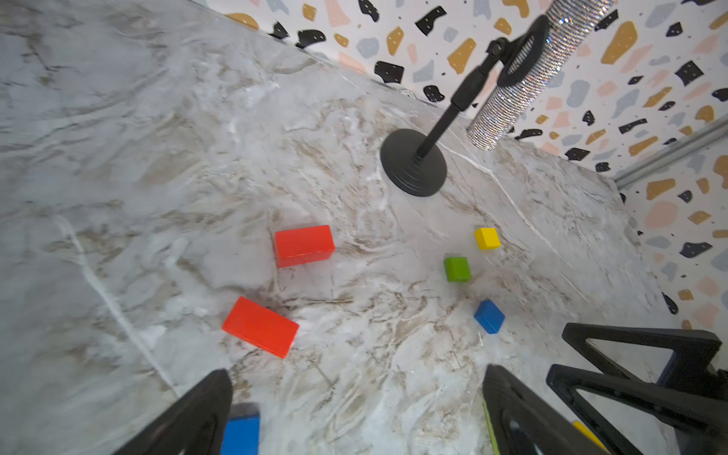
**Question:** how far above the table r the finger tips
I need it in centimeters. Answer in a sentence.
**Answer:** I'd estimate 18.4 cm.

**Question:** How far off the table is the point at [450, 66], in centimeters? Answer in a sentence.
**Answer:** Its height is 5.0 cm.

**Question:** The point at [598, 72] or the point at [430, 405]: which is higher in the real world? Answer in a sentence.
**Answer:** The point at [598, 72] is higher.

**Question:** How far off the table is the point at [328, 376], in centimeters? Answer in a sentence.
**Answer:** It's 0.0 cm up.

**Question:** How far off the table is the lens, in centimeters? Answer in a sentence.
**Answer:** The camera is at 28.4 cm.

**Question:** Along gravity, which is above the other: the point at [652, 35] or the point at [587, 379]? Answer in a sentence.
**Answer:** It's the point at [652, 35].

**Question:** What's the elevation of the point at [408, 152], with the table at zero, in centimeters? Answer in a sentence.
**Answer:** It's 2.0 cm up.

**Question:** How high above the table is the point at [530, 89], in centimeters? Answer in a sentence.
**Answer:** Its height is 17.9 cm.

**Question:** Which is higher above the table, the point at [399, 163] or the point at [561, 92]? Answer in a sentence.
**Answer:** The point at [561, 92] is higher.

